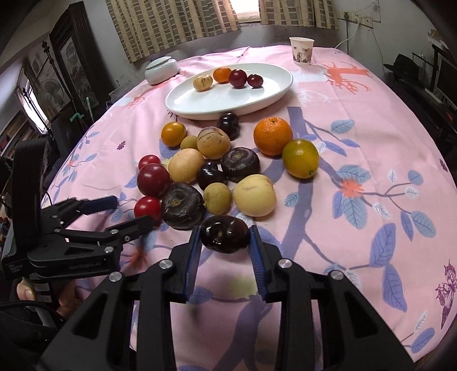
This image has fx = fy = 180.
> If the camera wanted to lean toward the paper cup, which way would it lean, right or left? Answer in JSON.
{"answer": "right"}
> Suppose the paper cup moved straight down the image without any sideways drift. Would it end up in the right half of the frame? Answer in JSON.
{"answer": "yes"}
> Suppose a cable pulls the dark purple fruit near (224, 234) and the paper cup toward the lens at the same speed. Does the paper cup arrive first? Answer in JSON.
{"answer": "no"}
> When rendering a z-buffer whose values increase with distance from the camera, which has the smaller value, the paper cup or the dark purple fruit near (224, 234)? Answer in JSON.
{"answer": "the dark purple fruit"}
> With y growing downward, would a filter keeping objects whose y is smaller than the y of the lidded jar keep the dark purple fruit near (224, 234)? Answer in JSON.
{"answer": "no"}
